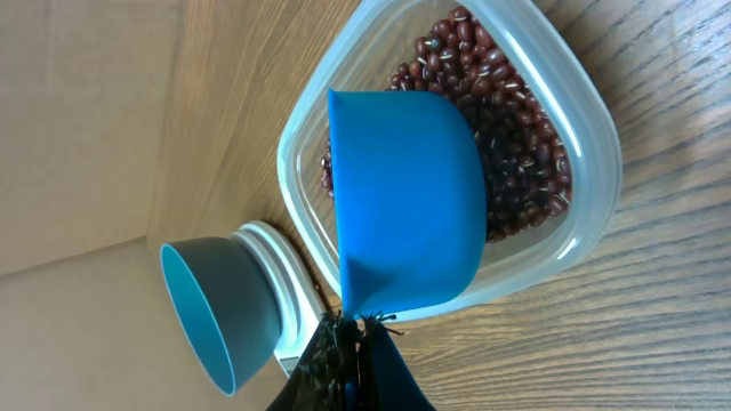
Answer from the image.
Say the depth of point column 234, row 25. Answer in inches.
Looks like 13.7 inches.
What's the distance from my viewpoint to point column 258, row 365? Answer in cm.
Its depth is about 35.5 centimeters.
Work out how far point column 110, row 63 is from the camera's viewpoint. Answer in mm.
Maybe 457 millimeters.
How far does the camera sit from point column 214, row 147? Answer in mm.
476 millimeters.
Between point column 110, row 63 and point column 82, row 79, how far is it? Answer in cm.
About 4.0 centimeters.
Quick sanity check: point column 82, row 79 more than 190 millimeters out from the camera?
yes
